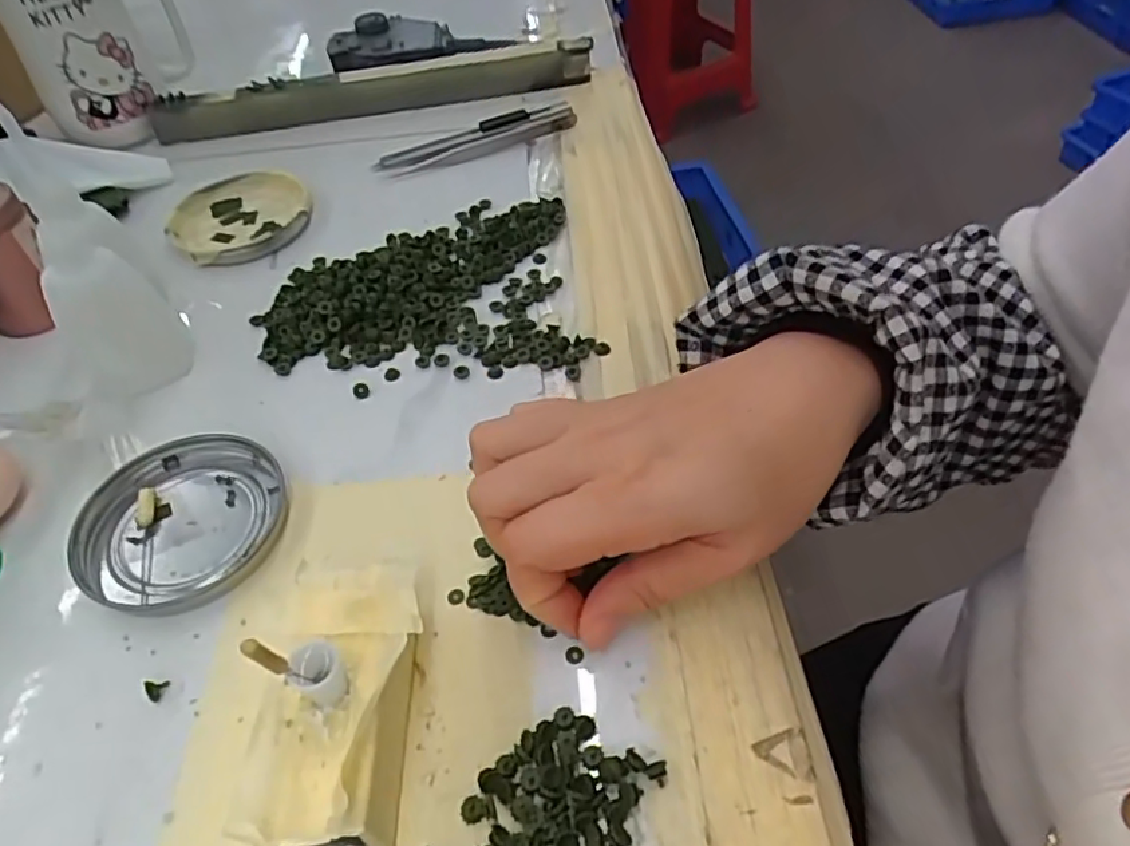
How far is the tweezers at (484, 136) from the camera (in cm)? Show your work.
Opposite edges: (372, 167), (574, 112)
True size parallel to the image plane ≈ 13.3 cm
Apparent size = √((574 − 372)² + (167 − 112)²) = 209 px
Focal length ≈ 760 px
Depth = focal length × true size ÷ apparent size = 760 × 13.3 ÷ 209 = 48.4 cm
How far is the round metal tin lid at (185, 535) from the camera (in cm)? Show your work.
Opposite edges: (72, 526), (285, 526)
True size parallel to the image plane ≈ 8.4 cm
Apparent size = 285 − 72 = 213 px
Depth = focal length × true size ÷ apparent size = 760 × 8.4 ÷ 213 = 30.0 cm
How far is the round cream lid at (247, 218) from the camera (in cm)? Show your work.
Opposite edges: (170, 240), (311, 196)
True size parallel to the image plane ≈ 8.6 cm
Apparent size = √((311 − 170)² + (240 − 196)²) = 148 px
Depth = focal length × true size ÷ apparent size = 760 × 8.6 ÷ 148 = 44.2 cm
